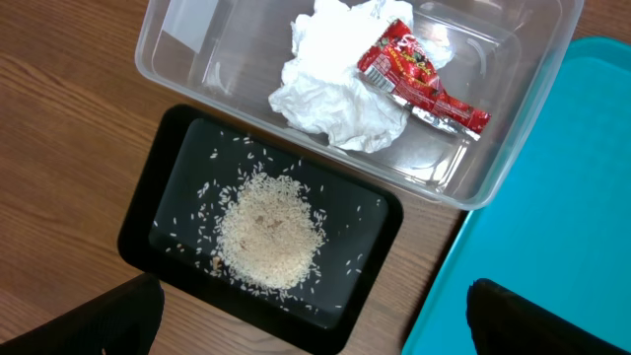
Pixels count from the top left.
- If I wanted my jaws lined up with the red wrapper seen at <395, 65>, how far would I slide sideways? Use inches. Answer in a sentence.
- My estimate is 3.0 in right.
- How much do I need to move up or down, in my own frame, to center the gripper on the red wrapper seen at <395, 65>? Use inches. Tell me briefly.
- A correction of 1.3 in up.
- For this image, determine the depth of the red wrapper seen at <395, 65>. Use inches. Tell me briefly.
- 12.3 in, roughly.
